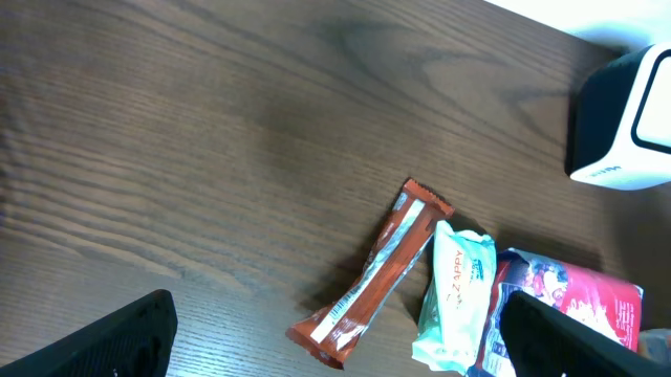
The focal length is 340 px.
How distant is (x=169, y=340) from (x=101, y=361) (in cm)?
2.6

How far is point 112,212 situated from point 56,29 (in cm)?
16.2

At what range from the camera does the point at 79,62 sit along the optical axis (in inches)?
11.13

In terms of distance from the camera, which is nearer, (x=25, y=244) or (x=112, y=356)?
(x=112, y=356)

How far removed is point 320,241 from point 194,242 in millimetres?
105

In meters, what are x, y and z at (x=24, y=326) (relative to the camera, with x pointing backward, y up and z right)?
(-0.250, -0.102, -0.232)

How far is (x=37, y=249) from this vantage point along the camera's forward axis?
25.8 cm

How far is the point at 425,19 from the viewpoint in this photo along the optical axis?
350mm

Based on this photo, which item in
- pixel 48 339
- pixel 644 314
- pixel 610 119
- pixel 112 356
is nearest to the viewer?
pixel 112 356

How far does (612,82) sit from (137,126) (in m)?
0.432

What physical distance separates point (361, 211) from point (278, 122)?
11.0cm

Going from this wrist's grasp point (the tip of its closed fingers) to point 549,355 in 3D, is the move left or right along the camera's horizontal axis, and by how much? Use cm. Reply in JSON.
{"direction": "right", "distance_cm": 4.8}

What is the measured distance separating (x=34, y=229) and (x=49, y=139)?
7.2 cm

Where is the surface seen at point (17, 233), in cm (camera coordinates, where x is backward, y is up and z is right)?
(-25.7, -3.4, -24.5)

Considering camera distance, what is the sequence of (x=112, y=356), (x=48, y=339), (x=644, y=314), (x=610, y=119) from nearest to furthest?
(x=112, y=356), (x=48, y=339), (x=610, y=119), (x=644, y=314)

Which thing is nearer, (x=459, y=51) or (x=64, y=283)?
(x=64, y=283)

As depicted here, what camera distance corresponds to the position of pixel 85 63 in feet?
0.930

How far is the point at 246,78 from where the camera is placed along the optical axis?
0.307m

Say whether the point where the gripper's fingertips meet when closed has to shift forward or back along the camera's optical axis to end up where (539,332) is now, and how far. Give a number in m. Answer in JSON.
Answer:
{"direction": "back", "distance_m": 0.018}

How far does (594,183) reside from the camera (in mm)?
358

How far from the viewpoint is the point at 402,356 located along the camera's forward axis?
29.9 centimetres

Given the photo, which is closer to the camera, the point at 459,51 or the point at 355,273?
the point at 355,273

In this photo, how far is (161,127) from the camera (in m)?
0.288

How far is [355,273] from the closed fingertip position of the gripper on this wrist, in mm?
211

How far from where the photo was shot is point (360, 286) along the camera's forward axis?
26.4 centimetres

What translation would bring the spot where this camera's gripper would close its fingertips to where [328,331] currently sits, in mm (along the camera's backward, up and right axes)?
(-159, -73, -6)

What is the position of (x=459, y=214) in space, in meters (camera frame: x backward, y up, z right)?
(-0.328, -0.024, 0.117)
